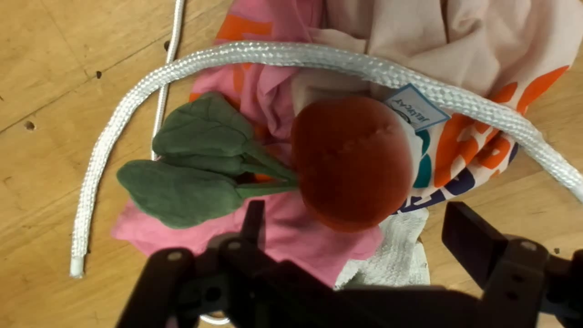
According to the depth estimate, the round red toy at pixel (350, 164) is 16 cm from the camera.
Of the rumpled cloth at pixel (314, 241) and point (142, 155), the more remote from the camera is point (142, 155).
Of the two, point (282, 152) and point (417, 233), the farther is point (417, 233).
